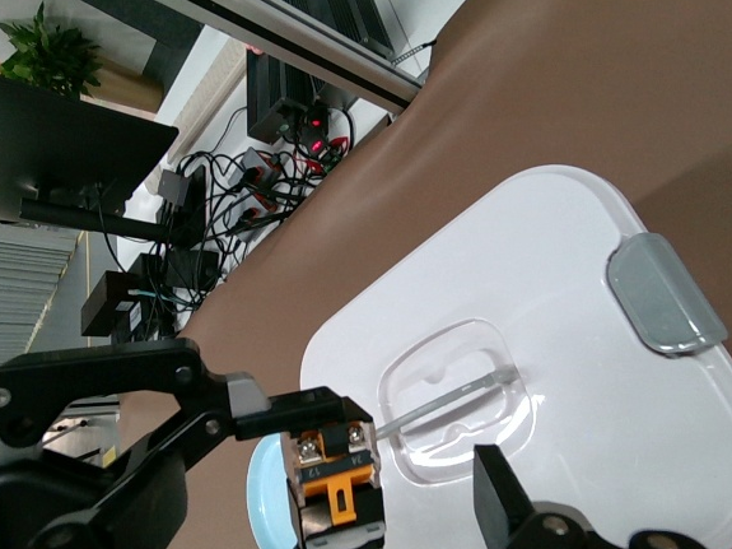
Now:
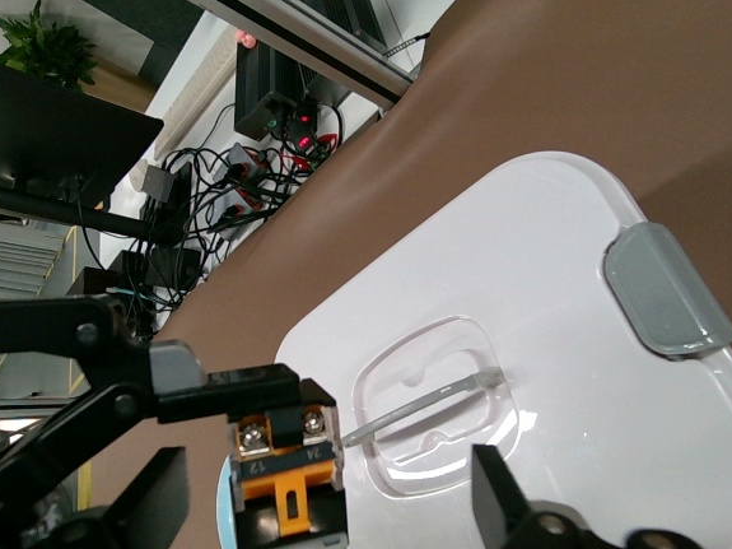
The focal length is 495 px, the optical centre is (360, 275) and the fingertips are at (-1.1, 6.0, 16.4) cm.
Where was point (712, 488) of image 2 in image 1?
[706, 470]
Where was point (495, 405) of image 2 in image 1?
[511, 399]
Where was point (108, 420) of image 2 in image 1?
[202, 440]
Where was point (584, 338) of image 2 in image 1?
[591, 338]
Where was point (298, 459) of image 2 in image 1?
[345, 465]
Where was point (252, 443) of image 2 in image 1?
[308, 453]
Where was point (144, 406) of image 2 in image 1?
[225, 427]
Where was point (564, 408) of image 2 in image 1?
[574, 401]
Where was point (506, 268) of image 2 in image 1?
[517, 274]
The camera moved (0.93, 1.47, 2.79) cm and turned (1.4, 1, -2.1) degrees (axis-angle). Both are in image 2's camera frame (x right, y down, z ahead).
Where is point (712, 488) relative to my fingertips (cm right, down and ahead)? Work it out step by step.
In image 1: (706, 470)
Lens distortion: small
Without the rotation = (706, 470) rotated by (-1.4, -1, 2.1) degrees = (689, 494)
Shift in x = 689 - 712 = -23 px
Pixels from centre = 689 - 360 = 329 px
Depth = (focal length * move right - pixels from centre * move ahead) / shift = (495 * 0.93 - 329 * 2.79) / (-23) = (460.35 - 917.91) / (-23) = -457.56 / (-23) = 19.9 cm
Right of the camera: about 14.3 cm
Down from the camera: about 8.7 cm
Offset = (right, down, depth) - fingertips = (14.3, 8.7, 19.9) - (-1.1, 6.0, 16.4) = (15.4, 2.7, 3.5) cm
If I closed now, would that point be between the fingertips? no
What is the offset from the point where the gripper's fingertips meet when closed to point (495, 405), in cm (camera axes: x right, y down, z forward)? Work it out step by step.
In image 1: (511, 399)
Lens distortion: small, but there's too little parallax to triangulate reliably
Depth by eye: about 28.0 cm
Right of the camera = (x - centre x) * depth / focal length = (495 - 360) * 28.0 / 495 = 7.6 cm
Down from the camera = (y - centre y) * depth / focal length = (405 - 275) * 28.0 / 495 = 7.4 cm
Offset = (right, down, depth) - fingertips = (7.6, 7.4, 28.0) - (-1.1, 6.0, 16.4) = (8.7, 1.4, 11.6) cm
If I closed now, would that point be between the fingertips? no
